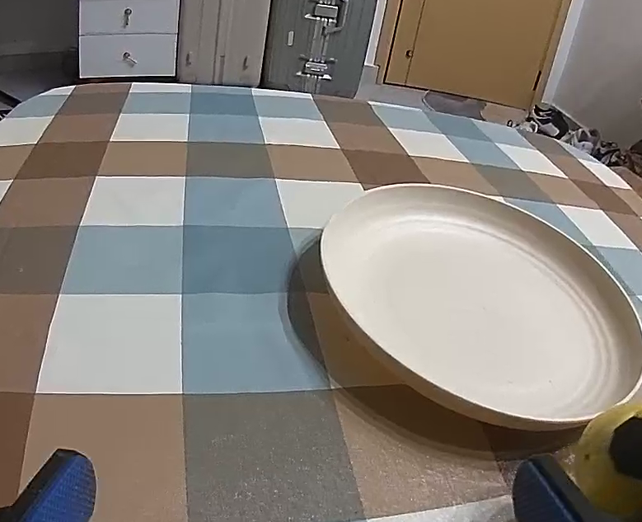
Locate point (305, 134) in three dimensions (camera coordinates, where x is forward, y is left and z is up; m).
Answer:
(0.454, 0.014, 0.116)

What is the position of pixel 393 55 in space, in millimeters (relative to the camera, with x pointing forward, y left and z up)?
(2246, -344, 973)

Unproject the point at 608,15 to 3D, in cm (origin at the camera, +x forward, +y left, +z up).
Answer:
(198.2, -140.3, 123.3)

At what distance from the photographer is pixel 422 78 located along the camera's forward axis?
234.5 centimetres

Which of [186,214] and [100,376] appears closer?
[100,376]

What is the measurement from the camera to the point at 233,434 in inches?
7.63

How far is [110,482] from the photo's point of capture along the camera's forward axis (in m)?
0.165

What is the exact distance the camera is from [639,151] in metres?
1.588

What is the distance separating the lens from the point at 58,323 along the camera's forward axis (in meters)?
0.223

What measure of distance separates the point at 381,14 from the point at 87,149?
2.073 meters

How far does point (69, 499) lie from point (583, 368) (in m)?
0.263

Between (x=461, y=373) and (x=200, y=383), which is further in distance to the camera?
(x=461, y=373)

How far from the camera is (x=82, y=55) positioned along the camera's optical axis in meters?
1.513

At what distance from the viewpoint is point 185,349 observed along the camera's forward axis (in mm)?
226

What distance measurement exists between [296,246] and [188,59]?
1.539m

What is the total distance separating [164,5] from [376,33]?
1046 millimetres

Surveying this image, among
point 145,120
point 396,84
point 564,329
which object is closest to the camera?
point 564,329

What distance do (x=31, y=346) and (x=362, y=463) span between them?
0.523 feet

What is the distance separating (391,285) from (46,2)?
2144 millimetres

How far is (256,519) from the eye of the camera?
0.165 m

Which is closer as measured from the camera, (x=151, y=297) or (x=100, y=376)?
(x=100, y=376)

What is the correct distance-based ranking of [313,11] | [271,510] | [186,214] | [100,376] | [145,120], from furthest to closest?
[313,11] > [145,120] > [186,214] > [100,376] > [271,510]

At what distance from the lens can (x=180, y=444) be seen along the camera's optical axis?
185mm
